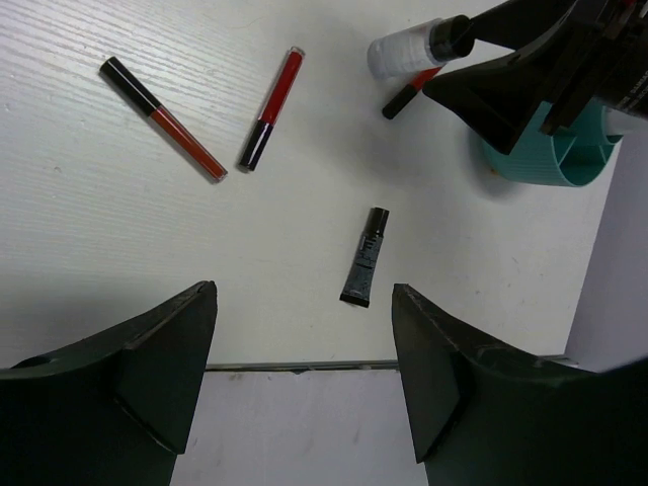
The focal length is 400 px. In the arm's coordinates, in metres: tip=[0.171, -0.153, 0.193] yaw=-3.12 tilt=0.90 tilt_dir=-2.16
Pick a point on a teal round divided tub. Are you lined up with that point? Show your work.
Teal round divided tub: pixel (548, 160)
Where the gripper would land if it went straight down: (168, 233)
Gap right in the image ≈ 0.338 m
Gap up in the image ≈ 0.055 m
Image right, in the arm's axes = (cos(yaw), sin(yaw)) = (cos(-3.12), sin(-3.12)) = (-1.000, -0.022)
Image up, in the arm's axes = (-sin(yaw), cos(yaw)) = (0.022, -1.000)
Move = gap right * image right + gap up * image up = 0.338 * (-1.000, -0.022) + 0.055 * (0.022, -1.000) = (-0.337, -0.062) m
Target = tip + move = (0.171, -0.153) + (-0.337, -0.062) = (-0.166, -0.215) m
Distance to move = sqrt((-0.337)^2 + (-0.062)^2) = 0.343 m
Lined up (within 0.02 m)? 0.343 >= 0.02, so no
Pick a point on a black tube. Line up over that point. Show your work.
Black tube: pixel (366, 257)
Where the gripper would land if it went straight down: (168, 233)
Gap right in the image ≈ 0.177 m
Gap up in the image ≈ -0.038 m
Image right, in the arm's axes = (cos(yaw), sin(yaw)) = (cos(-3.12), sin(-3.12)) = (-1.000, -0.022)
Image up, in the arm's axes = (-sin(yaw), cos(yaw)) = (0.022, -1.000)
Move = gap right * image right + gap up * image up = 0.177 * (-1.000, -0.022) + (-0.038) * (0.022, -1.000) = (-0.178, 0.034) m
Target = tip + move = (0.171, -0.153) + (-0.178, 0.034) = (-0.007, -0.119) m
Distance to move = sqrt((-0.178)^2 + 0.034^2) = 0.181 m
Lined up before moving (within 0.02 m)? 0.181 >= 0.02, so no
